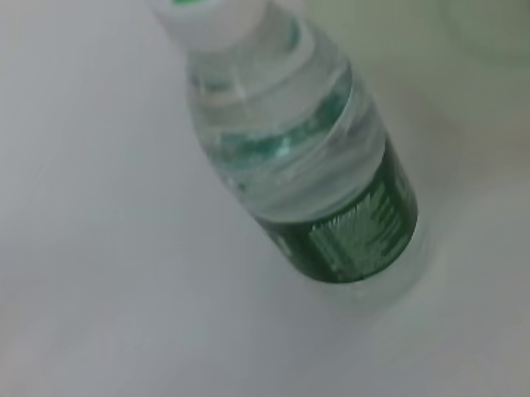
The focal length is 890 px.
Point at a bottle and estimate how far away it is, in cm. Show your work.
Pixel: (299, 165)
Opposite edges: (208, 157), (351, 68)
Apparent size = √((351 - 208)² + (157 - 68)²) = 168 px
Real size ≈ 5.6 cm
Depth = focal length · real size / apparent size = 890 · 5.6 / 168 = 29.7 cm
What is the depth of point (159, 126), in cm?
47.0
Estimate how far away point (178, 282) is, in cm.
41.6
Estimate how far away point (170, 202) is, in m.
0.442
